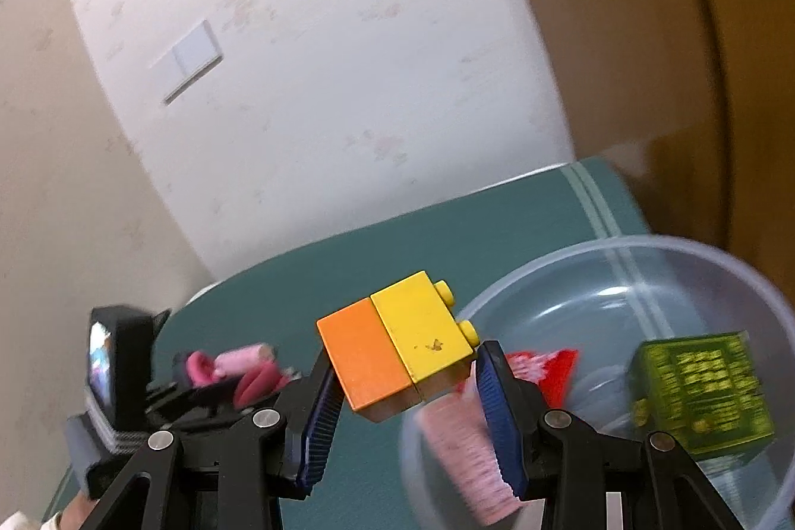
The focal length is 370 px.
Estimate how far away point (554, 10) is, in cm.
34.6
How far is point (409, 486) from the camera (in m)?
0.151
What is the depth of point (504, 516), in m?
0.132
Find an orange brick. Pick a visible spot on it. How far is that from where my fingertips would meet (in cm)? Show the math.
Where the fingertips would meet: pixel (415, 356), depth ≈ 12.9 cm
Orange brick: pixel (367, 363), depth ≈ 9.9 cm
Ahead = object depth - fingertip depth = 9.9 - 12.9 = -3.0 cm
Right of the fingertips ≈ -1.3 cm
Down from the fingertips ≈ -0.6 cm
Distance = √(ahead² + right² + down²) = √((-3.0)² + (-1.3)² + (-0.6)²) = 3.3 cm
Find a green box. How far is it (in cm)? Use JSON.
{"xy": [697, 390], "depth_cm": 11.3}
